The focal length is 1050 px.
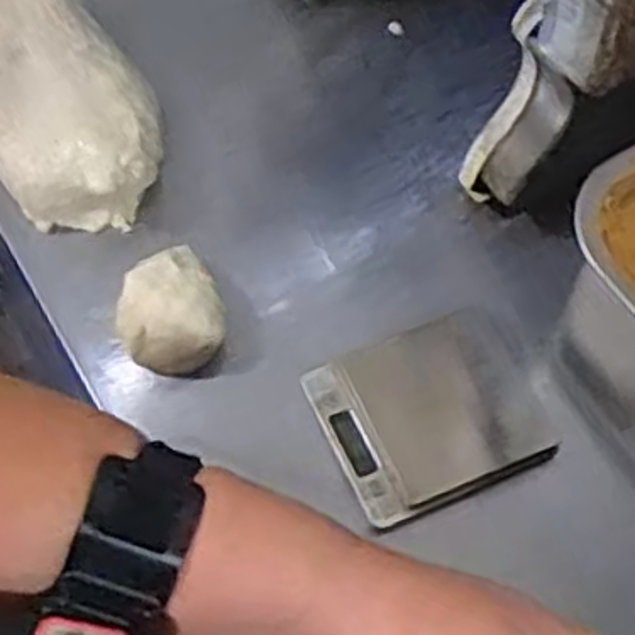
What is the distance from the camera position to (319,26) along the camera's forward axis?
2.700ft

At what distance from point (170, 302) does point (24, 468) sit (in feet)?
0.984

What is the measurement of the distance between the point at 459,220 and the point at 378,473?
0.196 m

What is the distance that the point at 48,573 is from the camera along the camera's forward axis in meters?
0.339

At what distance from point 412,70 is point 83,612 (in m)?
0.552

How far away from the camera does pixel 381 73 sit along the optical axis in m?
0.792

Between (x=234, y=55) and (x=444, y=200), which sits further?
(x=234, y=55)

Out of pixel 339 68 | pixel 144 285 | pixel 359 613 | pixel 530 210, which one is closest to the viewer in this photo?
pixel 359 613

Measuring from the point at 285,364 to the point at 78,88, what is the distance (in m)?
0.229

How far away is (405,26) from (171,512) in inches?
21.66

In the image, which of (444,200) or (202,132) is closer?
(444,200)

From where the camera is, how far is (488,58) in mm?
766

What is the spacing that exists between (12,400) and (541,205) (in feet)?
1.511

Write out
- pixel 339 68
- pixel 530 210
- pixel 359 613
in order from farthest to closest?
pixel 339 68 → pixel 530 210 → pixel 359 613

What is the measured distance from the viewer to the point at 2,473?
0.338 m

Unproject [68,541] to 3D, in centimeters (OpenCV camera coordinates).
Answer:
(-8.1, 7.3, 33.9)

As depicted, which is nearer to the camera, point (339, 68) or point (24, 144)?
point (24, 144)

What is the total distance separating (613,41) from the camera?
52.3 centimetres

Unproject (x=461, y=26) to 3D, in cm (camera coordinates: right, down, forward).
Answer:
(10.7, -21.7, 78.6)

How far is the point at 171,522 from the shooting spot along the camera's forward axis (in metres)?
0.342

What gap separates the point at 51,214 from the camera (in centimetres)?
67.9

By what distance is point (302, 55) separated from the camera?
0.813 m

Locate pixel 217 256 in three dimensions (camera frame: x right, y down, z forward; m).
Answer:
(-0.074, -0.045, 0.778)
